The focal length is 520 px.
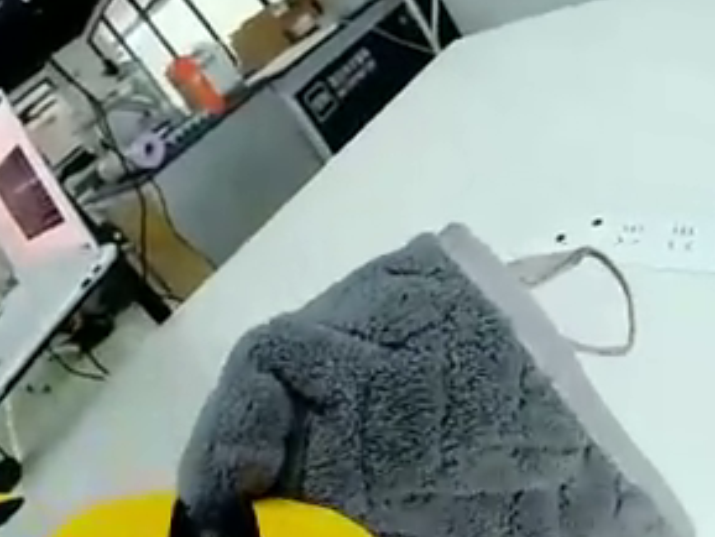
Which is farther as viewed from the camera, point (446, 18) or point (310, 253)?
point (446, 18)

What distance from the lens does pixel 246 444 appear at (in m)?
0.100

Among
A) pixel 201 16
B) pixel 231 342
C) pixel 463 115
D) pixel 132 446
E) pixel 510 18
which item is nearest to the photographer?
pixel 132 446

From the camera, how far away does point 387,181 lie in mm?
661

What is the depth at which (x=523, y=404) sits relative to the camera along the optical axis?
0.349 feet

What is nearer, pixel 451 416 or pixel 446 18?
pixel 451 416

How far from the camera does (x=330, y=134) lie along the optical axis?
224.9 cm

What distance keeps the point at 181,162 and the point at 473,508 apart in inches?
77.54

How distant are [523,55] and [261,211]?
1528 millimetres

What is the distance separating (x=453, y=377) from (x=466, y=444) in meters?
0.015

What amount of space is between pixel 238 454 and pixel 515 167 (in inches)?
18.81

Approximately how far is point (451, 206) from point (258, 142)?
167.4 centimetres

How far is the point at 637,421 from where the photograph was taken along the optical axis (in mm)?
247

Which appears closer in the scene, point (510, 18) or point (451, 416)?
point (451, 416)

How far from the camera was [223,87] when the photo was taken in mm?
2411

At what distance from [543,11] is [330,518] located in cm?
248.1

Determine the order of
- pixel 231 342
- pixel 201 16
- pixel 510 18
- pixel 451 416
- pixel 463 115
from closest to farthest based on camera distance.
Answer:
pixel 451 416 < pixel 231 342 < pixel 463 115 < pixel 510 18 < pixel 201 16

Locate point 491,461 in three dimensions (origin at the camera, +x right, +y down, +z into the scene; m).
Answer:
(0.031, 0.041, 0.105)

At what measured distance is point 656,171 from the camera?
38.3 cm

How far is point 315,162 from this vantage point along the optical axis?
2.230 metres

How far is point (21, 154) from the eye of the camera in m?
0.533

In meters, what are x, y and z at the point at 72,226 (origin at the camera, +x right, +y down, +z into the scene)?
(-0.348, -0.051, 0.573)

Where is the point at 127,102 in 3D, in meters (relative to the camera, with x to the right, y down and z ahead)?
(-1.873, -1.402, 3.887)
